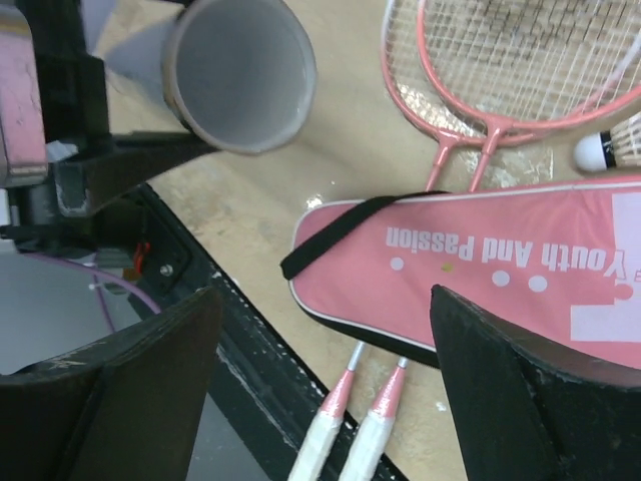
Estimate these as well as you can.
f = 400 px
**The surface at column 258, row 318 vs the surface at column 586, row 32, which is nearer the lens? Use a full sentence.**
Of the two, the surface at column 258, row 318 and the surface at column 586, row 32, the one nearest the camera is the surface at column 586, row 32.

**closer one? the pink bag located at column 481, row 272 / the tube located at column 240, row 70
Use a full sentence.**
Of the pink bag located at column 481, row 272 and the tube located at column 240, row 70, the shallower in depth is the tube.

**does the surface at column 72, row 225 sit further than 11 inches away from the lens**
yes

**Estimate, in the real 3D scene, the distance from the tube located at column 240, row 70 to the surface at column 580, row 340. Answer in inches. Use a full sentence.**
The tube located at column 240, row 70 and the surface at column 580, row 340 are 10.7 inches apart.

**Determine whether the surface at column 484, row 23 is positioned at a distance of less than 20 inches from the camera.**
yes

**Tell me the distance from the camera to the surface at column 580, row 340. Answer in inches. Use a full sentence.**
Measured from the camera, the surface at column 580, row 340 is 10.5 inches away.

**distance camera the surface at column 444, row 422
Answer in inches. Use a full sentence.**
The surface at column 444, row 422 appears at a camera distance of 13.2 inches.

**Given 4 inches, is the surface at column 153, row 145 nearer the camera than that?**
no

